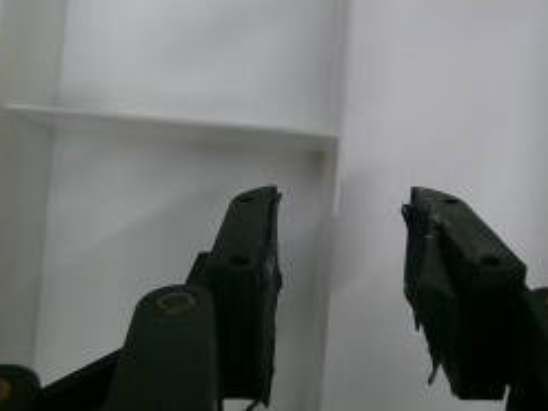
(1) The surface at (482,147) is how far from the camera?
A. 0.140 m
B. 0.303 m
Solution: A
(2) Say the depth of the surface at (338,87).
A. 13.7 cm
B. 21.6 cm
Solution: A
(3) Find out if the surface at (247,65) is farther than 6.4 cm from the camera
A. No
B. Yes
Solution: B
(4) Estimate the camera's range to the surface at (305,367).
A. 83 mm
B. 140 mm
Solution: B
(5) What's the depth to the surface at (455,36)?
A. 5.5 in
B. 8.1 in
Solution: A
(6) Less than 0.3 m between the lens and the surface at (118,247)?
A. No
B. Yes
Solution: B
